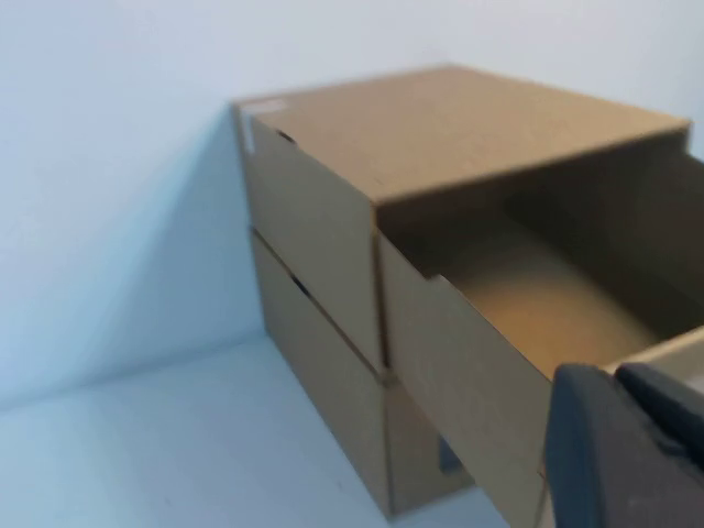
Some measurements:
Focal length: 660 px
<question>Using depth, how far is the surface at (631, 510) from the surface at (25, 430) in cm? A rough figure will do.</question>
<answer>72 cm</answer>
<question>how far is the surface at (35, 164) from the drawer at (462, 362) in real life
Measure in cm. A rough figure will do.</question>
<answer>45 cm</answer>
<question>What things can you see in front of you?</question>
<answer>I can see a brown cardboard drawer unit on a white surface, a pale wall behind it, and part of my dark gripper.</answer>
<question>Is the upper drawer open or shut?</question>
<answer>The upper drawer is pulled open.</answer>
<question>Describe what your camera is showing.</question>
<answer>A brown cardboard unit with two stacked drawers stands on a white surface against a pale wall, its top drawer pulled out and its bottom one closed, with my dark gripper at the lower right.</answer>
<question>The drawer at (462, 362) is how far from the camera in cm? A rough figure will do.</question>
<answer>39 cm</answer>
